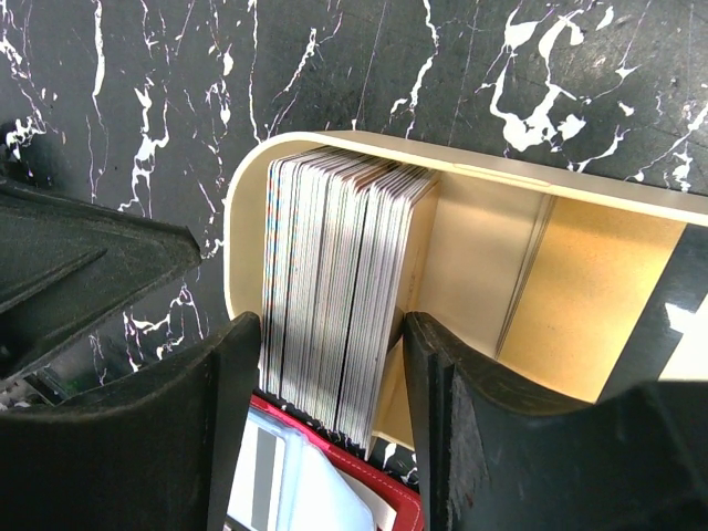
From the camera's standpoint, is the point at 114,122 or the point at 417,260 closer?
the point at 417,260

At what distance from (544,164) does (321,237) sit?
0.264ft

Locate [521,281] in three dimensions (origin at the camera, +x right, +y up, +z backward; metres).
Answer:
(0.061, -0.004, -0.158)

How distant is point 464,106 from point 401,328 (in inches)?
3.15

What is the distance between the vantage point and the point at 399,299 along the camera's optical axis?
0.420ft

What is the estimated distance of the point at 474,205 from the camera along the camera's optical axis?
159 mm

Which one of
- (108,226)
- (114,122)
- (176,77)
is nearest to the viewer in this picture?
(108,226)

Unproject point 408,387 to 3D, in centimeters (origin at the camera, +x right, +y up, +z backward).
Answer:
(1.7, -3.8, -14.1)

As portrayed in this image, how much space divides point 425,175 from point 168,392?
9.5cm

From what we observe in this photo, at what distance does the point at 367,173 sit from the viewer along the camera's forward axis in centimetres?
12.5

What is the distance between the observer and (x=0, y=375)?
0.461ft

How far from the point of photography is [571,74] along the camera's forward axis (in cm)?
13.4

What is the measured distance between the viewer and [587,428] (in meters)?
0.045

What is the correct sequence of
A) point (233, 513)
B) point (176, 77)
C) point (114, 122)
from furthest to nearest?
point (233, 513) > point (114, 122) > point (176, 77)

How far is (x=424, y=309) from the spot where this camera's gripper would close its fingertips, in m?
0.050

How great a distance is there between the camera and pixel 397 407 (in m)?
0.165

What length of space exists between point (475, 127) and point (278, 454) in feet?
0.649

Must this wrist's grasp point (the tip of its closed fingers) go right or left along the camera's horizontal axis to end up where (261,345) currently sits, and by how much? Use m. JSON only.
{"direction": "left", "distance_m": 0.024}

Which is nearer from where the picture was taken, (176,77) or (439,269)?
(439,269)

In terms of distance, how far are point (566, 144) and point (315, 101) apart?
0.320 feet

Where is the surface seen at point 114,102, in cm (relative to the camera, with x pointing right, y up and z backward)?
(-13.3, 9.2, -23.8)

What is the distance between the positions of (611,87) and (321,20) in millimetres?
106

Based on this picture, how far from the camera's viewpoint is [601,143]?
13.5 centimetres

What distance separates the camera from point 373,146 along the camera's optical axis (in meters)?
0.126

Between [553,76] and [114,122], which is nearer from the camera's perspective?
[553,76]

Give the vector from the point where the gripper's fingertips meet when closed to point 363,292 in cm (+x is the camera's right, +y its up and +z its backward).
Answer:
(1.1, 1.0, 2.6)

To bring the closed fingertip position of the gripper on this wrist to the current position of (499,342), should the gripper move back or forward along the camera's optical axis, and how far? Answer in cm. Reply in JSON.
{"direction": "forward", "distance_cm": 2.0}
